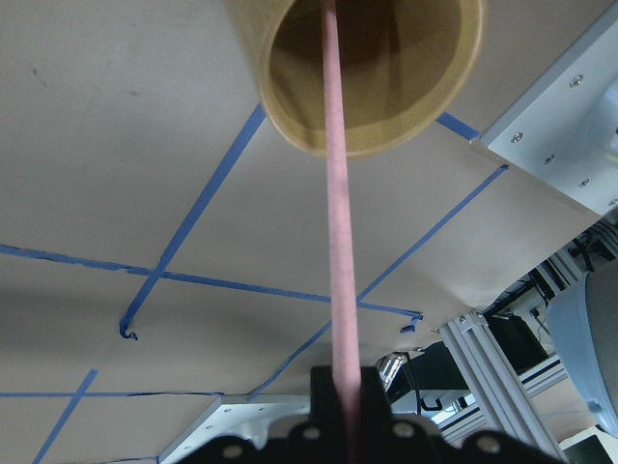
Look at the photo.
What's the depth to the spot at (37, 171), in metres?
0.289 m
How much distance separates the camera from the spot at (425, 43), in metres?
0.181 m
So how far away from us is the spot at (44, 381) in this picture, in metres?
0.479 m
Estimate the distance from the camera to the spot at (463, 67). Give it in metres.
0.164 m
